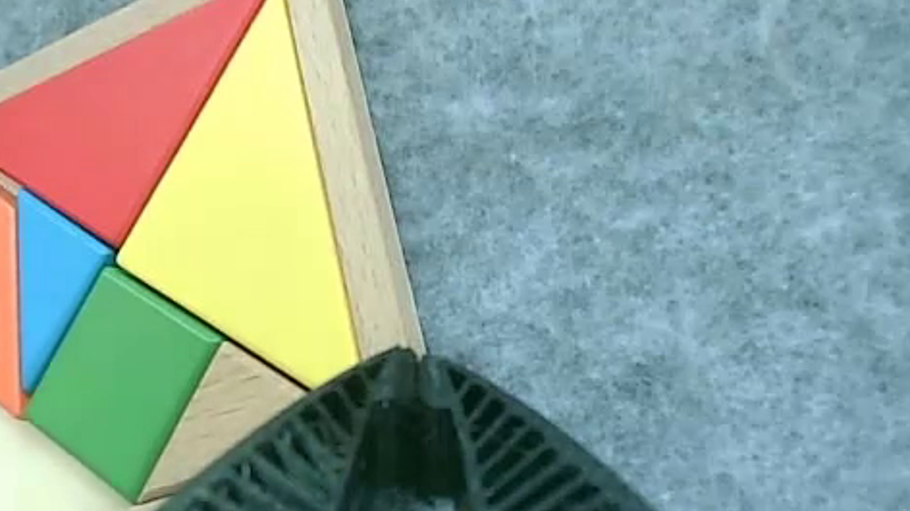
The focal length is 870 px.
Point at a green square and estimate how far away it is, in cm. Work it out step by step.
Pixel: (126, 371)
Opposite edges: (77, 459), (167, 301)
Size in pixels = sqrt((167 - 77)**2 + (459 - 301)**2) = 182 px
Actual size ~ 3.4 cm
Depth = focal length * actual size / size in pixels = 870 * 3.4 / 182 = 16.3 cm
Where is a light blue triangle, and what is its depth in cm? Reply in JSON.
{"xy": [56, 276], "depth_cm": 18.3}
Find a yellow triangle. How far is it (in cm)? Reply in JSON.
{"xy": [241, 230], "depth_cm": 17.0}
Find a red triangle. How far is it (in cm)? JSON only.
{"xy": [126, 114], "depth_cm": 18.9}
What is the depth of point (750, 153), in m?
0.150
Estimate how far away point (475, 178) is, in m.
0.167
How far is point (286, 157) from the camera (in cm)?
17.1
